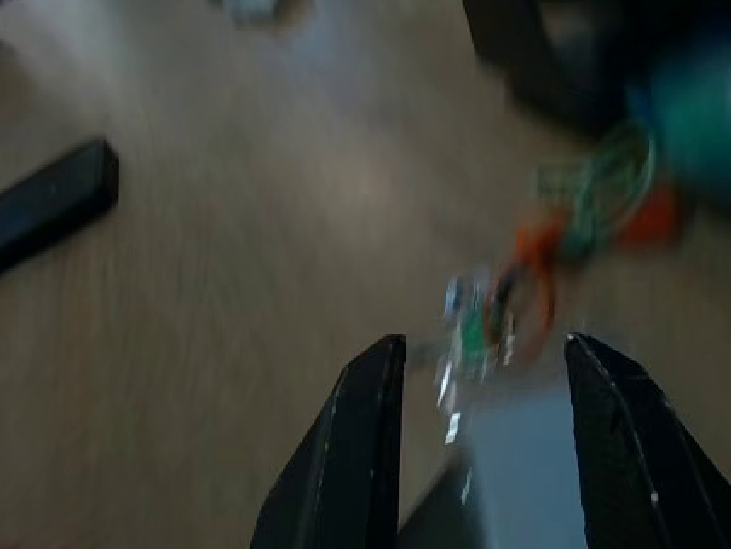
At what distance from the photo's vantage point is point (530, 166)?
26.1 centimetres

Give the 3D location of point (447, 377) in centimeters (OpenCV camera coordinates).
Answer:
(2.6, 3.3, 21.9)

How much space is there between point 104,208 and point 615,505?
14.92 inches

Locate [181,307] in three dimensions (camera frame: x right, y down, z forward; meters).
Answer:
(-0.081, 0.015, 0.314)

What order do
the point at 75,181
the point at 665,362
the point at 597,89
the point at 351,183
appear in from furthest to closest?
the point at 75,181 > the point at 351,183 > the point at 597,89 > the point at 665,362

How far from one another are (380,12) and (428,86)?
0.099 meters

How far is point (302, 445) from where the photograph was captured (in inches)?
3.27

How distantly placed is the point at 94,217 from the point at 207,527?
23.5 centimetres

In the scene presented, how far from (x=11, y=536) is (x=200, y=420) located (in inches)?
3.38

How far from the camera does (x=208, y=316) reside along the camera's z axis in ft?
0.988

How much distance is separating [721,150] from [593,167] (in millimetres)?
50

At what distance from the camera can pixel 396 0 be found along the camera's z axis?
1.330 feet

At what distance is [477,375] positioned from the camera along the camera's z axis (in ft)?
0.701

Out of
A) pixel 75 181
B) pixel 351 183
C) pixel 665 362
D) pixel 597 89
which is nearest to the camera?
pixel 665 362

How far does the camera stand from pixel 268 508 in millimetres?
77

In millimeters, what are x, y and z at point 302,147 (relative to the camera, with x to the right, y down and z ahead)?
(-31, -64, 350)

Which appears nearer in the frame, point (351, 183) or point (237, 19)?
point (351, 183)

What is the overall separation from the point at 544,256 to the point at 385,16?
226 mm

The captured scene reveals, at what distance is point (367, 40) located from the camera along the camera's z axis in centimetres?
39.0

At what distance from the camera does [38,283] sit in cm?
38.9

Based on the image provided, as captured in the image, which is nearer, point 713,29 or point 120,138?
point 713,29

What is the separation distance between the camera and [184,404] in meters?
0.273

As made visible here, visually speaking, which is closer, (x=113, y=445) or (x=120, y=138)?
(x=113, y=445)
